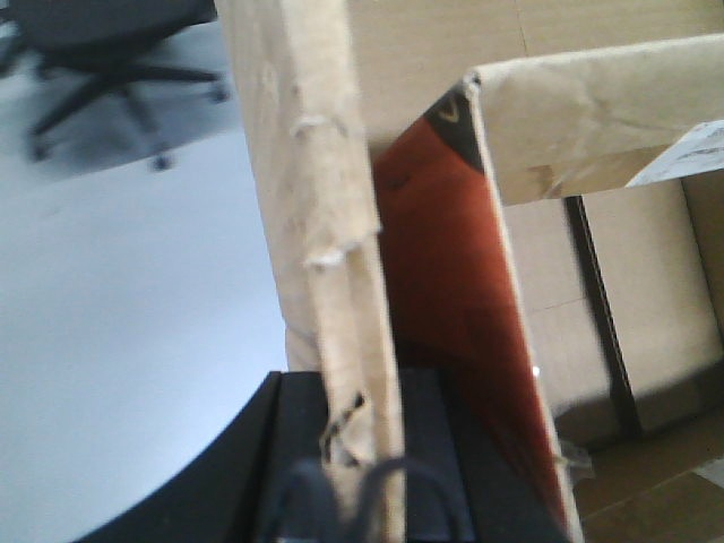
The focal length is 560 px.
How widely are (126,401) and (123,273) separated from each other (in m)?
0.235

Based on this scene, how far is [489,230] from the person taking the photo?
12.4 centimetres

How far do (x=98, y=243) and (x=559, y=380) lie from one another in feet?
3.163

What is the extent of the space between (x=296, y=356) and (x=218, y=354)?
0.954 meters

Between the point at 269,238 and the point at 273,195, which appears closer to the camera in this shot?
the point at 273,195

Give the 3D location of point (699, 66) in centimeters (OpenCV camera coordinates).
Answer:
(9.7, -5.0, 15.4)

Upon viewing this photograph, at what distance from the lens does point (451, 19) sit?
304 millimetres

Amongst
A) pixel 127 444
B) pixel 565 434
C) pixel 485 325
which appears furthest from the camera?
pixel 127 444

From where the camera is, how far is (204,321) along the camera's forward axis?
105.9 cm

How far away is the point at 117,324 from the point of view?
1.047 m

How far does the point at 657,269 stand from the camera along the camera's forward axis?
32.2 cm

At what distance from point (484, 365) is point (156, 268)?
1010mm

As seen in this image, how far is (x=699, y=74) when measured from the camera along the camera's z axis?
6.21 inches

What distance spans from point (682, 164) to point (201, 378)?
95.1 centimetres

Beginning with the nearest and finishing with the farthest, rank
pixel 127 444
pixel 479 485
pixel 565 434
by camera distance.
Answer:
pixel 479 485, pixel 565 434, pixel 127 444

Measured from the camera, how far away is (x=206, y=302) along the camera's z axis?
41.89 inches

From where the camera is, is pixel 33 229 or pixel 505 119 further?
pixel 33 229

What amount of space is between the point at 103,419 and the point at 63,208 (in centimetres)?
40.3

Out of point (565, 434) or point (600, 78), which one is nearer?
point (600, 78)

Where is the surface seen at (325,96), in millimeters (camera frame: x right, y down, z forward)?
(-4, -23, 87)

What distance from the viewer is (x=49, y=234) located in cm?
106.8

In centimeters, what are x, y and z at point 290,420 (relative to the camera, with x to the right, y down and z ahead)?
(-0.9, 2.8, 9.1)

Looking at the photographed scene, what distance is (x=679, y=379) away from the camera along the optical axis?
1.043 ft
